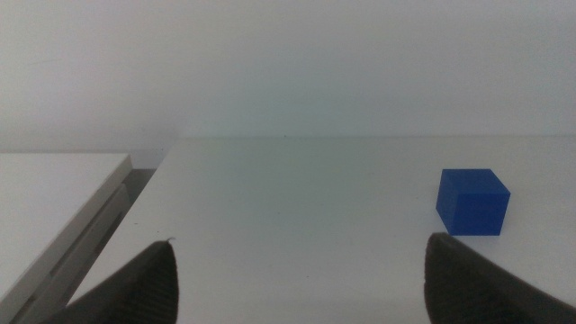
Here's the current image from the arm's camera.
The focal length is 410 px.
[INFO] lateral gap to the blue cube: right 17.4 cm
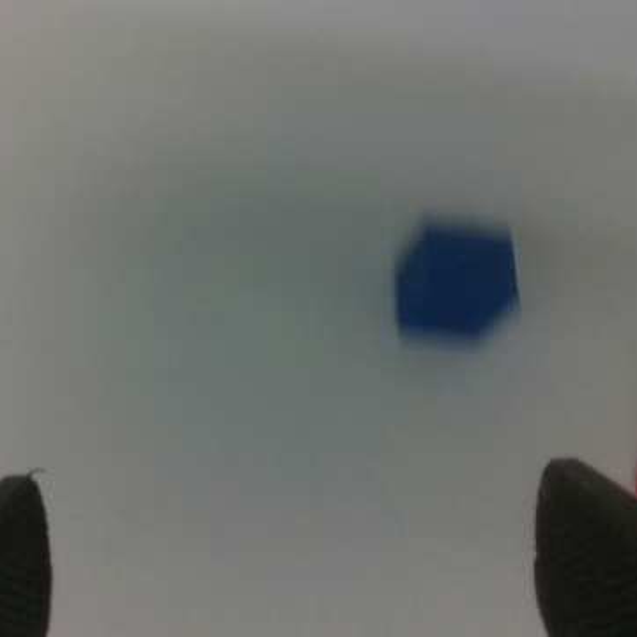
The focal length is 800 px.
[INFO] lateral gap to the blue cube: right 9.9 cm
